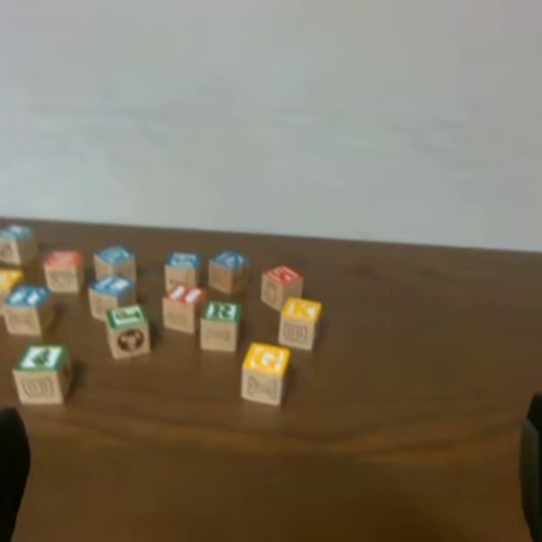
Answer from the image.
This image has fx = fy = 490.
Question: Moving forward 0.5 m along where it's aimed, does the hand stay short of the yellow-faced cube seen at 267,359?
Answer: No.

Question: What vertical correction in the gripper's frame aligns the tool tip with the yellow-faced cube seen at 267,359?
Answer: Down 0.136 m.

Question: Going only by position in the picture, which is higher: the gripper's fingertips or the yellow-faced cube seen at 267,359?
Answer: The yellow-faced cube seen at 267,359.

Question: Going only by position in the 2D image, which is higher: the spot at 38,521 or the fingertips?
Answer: The fingertips.

